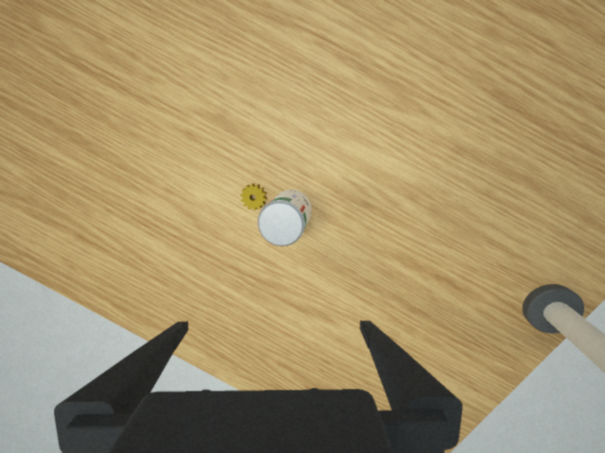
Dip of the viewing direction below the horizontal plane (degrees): 72°
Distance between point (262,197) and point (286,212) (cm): 11.3 cm
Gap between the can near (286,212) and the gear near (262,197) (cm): 1.3 cm
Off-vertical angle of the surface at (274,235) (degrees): 90°
